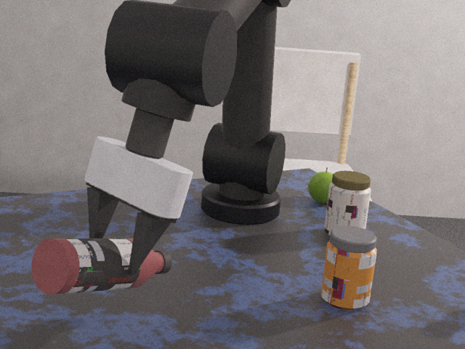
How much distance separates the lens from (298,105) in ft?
8.481

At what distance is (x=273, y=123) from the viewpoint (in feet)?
8.531

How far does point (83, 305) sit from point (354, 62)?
1762mm

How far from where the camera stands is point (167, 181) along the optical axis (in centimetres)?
82.5

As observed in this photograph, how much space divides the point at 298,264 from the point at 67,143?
7.833 feet

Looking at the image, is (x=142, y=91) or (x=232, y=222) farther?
(x=232, y=222)

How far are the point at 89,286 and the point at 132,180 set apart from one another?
0.127 m

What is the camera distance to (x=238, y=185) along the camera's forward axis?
129.1cm

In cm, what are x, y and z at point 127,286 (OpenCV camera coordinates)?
(-12.5, 13.3, 89.0)

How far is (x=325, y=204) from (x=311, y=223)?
110 mm

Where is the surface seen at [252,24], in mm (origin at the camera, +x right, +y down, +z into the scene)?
(31, -236, 1177)

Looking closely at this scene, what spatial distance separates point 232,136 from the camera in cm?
126.4

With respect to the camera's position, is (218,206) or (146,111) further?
(218,206)

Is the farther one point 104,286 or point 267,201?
point 267,201

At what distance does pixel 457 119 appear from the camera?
3410mm

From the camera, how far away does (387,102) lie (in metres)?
3.370

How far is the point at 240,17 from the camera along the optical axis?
975 mm
